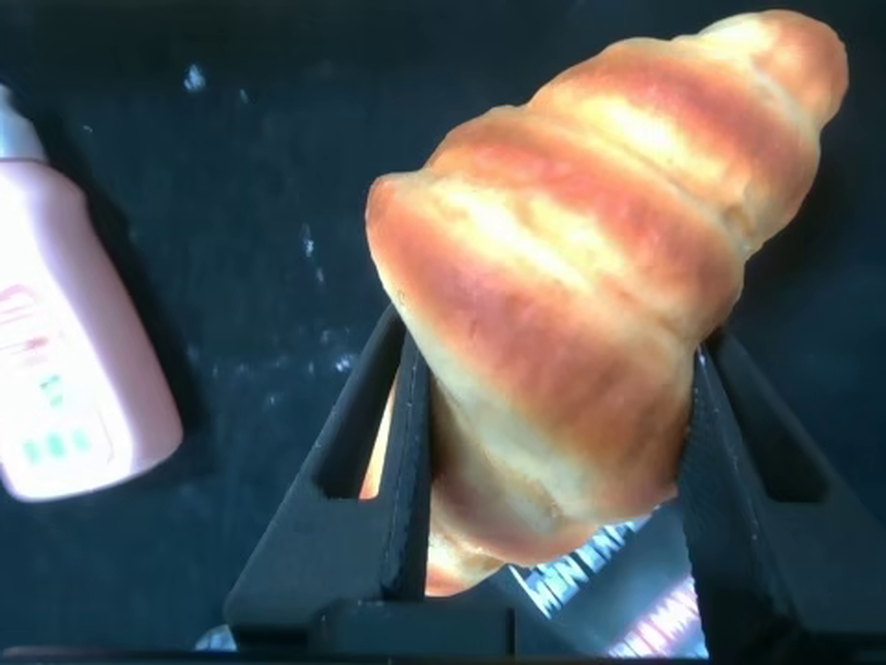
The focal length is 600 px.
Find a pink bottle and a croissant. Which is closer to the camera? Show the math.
Pink bottle: pixel (59, 377), depth ≈ 16.4 cm
Croissant: pixel (586, 213), depth ≈ 9.1 cm
Comparison: 9.1 < 16.4
Closer to the camera: croissant
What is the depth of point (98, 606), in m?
0.221
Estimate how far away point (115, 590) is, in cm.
21.8
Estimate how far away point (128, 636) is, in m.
0.222
